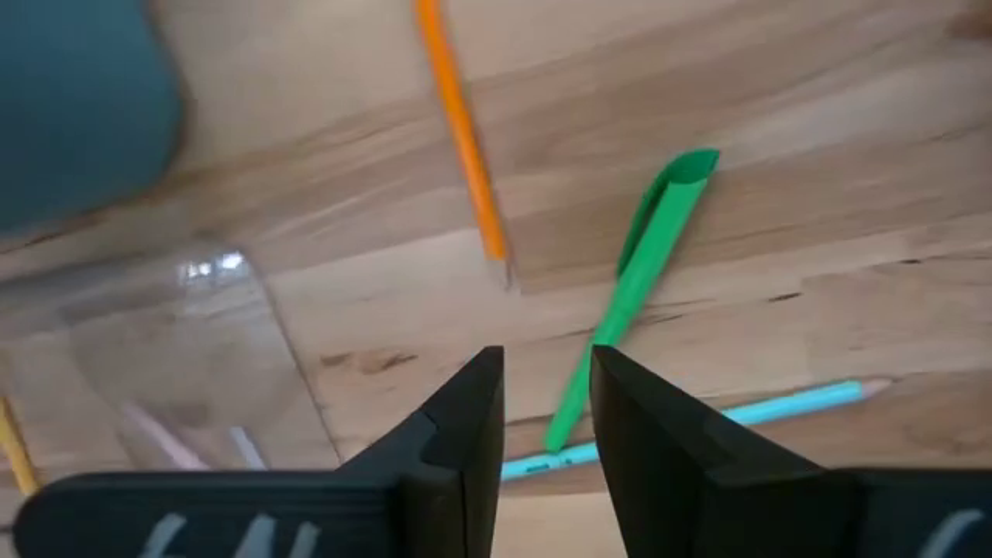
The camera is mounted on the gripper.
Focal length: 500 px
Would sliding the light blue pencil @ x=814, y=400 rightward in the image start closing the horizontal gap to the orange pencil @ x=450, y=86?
no

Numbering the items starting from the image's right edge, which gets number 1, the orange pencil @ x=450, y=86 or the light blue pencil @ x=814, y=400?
the light blue pencil

